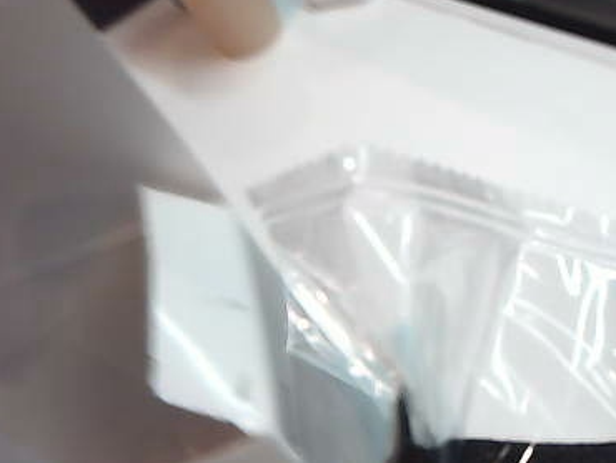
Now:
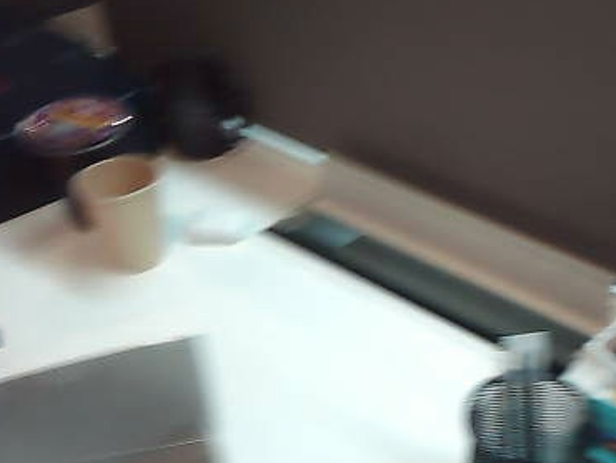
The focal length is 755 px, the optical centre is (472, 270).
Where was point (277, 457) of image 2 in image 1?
[414, 281]
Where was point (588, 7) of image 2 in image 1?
out of view
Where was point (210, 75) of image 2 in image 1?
out of view
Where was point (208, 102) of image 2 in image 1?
out of view
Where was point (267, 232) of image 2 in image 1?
out of view
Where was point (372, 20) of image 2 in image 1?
out of view
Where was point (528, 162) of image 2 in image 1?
out of view
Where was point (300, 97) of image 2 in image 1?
out of view
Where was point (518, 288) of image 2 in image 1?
out of view
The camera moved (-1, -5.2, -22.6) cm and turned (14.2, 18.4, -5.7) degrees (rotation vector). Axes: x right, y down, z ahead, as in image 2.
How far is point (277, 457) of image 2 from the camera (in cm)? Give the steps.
Match in image 1: (414, 281)
Lens distortion: small
With the camera's turn undone = (414, 281) rotated by (-14.2, -18.4, 5.7) degrees = (136, 463)
Shift in x = 136 - 277 = -141 px
Pixels from centre = 136 - 472 = -336 px
Depth = (focal length * move right - pixels from centre * move ahead) / shift = (755 * (-1) - (-336) * (-22.6)) / (-141) = (-755 - 7593.6) / (-141) = -8348.6 / (-141) = 59.2 cm
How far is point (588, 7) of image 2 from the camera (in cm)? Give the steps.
Match in image 1: out of view, so can't triangulate
Depth: about 62.1 cm
